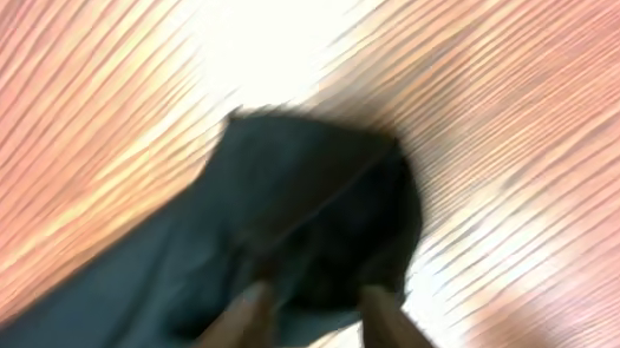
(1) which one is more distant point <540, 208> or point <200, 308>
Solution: Point <200, 308>
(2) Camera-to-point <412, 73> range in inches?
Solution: 8.9 inches
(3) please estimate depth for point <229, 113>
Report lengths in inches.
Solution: 9.5 inches
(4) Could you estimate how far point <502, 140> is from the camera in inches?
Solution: 9.2 inches
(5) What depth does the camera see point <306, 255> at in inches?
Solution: 10.1 inches
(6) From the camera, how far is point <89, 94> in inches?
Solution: 9.6 inches
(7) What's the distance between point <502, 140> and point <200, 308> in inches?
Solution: 9.3 inches
